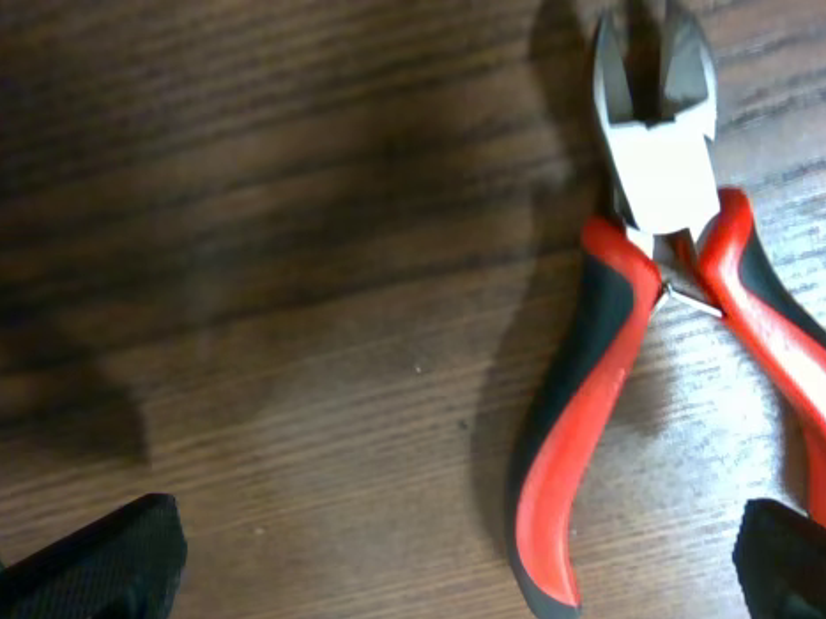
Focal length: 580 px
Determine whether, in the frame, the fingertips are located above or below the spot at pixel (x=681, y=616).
above
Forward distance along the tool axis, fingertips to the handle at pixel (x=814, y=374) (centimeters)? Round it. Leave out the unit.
1
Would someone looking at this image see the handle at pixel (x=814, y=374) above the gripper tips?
yes
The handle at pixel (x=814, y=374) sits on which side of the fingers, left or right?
right
